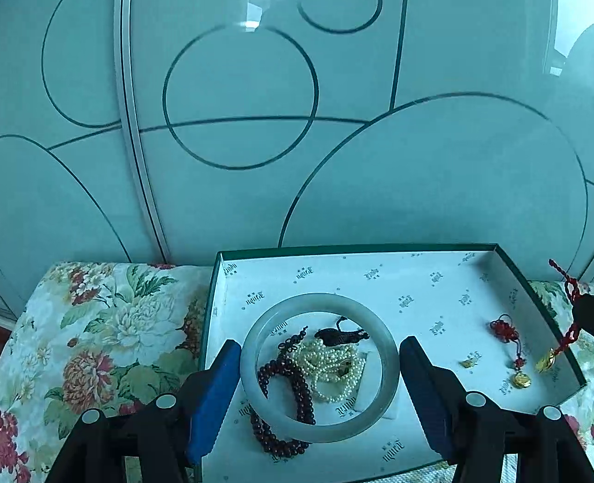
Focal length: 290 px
Prompt: Which is closer to where the photo was taken from, the surface at (215, 210) or the surface at (470, 60)?
Response: the surface at (470, 60)

Prompt: From the viewpoint of this shot, is the surface at (256, 327) under 300 mm away?
Response: yes

Prompt: How far is the surface at (470, 60) located from the surface at (545, 183)?
Response: about 188 mm

Prompt: how far is the surface at (256, 327) from the surface at (533, 166) in real life
Response: about 345 mm

Prompt: What distance separates the surface at (545, 183) from the camera?
Response: about 251 mm

Prompt: From the camera, how far is the surface at (533, 166)?
Response: about 242 mm

Prompt: the depth at the surface at (500, 91)?
Response: about 201 mm

